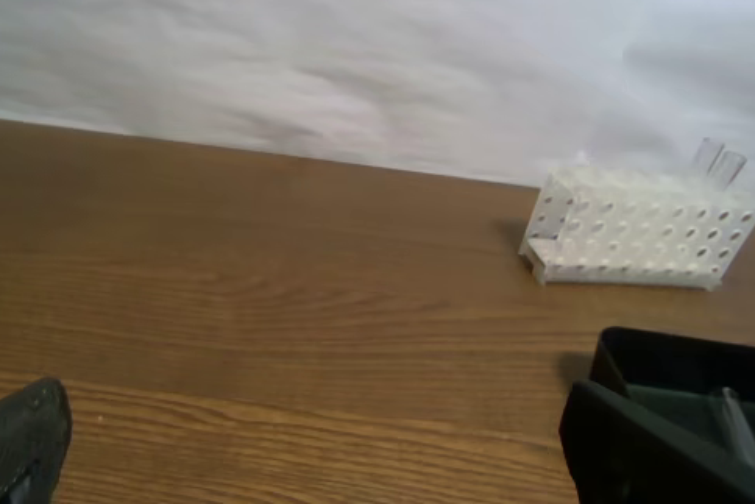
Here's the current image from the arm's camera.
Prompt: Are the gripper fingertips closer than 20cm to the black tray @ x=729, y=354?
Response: no

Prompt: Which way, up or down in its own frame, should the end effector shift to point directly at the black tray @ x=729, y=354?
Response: down

